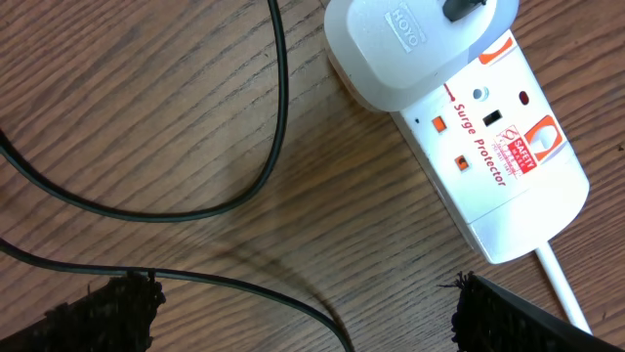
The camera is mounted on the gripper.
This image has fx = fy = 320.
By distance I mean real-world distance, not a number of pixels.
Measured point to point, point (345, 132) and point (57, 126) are 16.2 cm apart.
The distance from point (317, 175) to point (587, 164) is 15.3 cm.
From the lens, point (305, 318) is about 19.9 cm away.
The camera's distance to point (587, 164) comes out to 17.8 cm.
